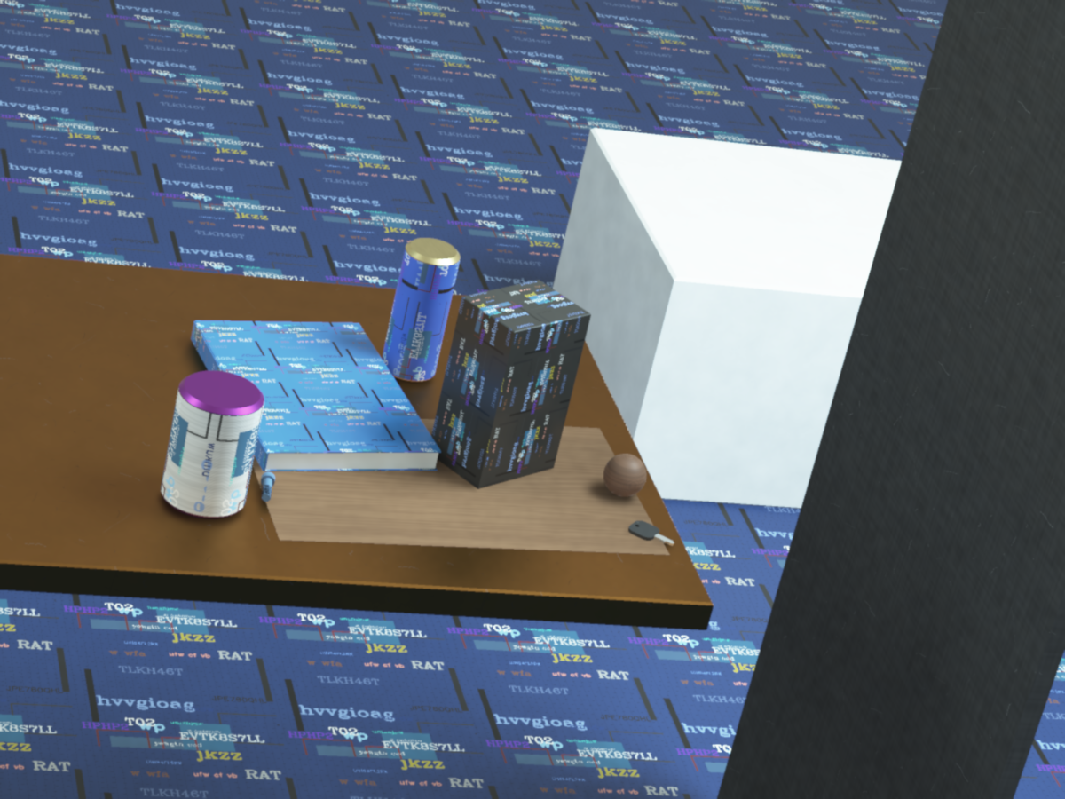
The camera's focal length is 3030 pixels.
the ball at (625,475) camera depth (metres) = 2.8
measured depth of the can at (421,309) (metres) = 2.9
